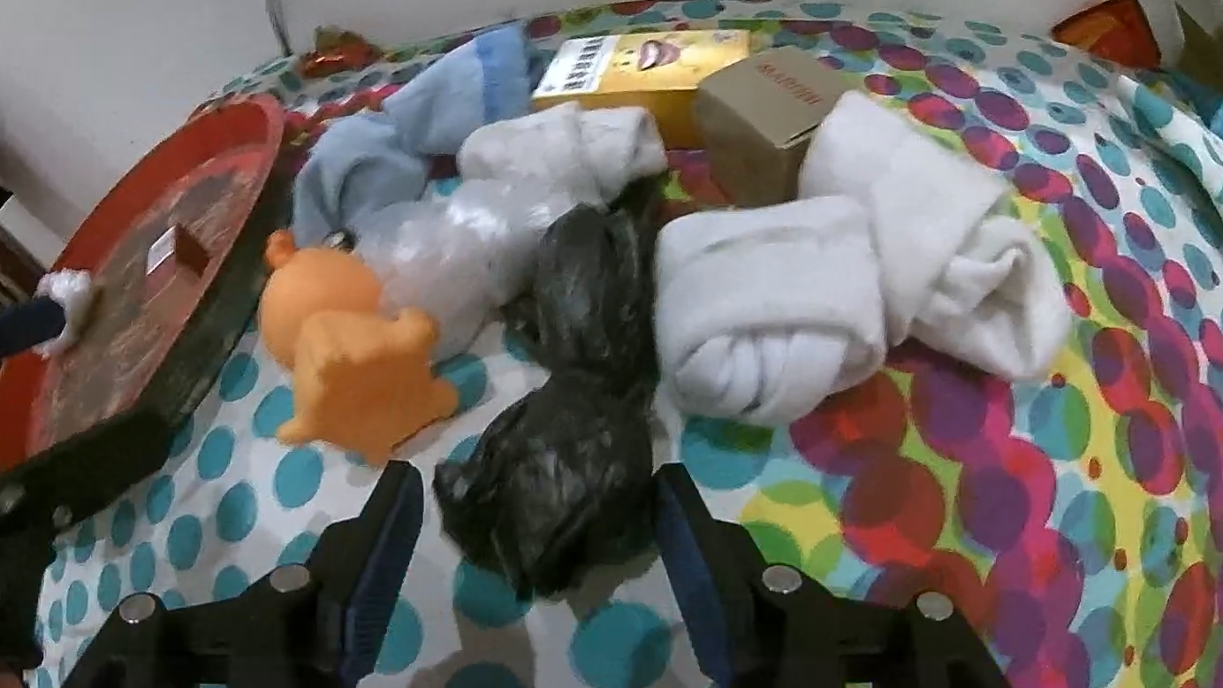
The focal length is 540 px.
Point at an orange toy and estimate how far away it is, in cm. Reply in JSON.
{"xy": [364, 385], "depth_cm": 13.9}
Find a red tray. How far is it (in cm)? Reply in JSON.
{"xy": [216, 177], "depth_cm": 34.8}
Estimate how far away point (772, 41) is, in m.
0.231
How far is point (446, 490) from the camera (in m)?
0.121
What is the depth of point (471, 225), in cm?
15.9
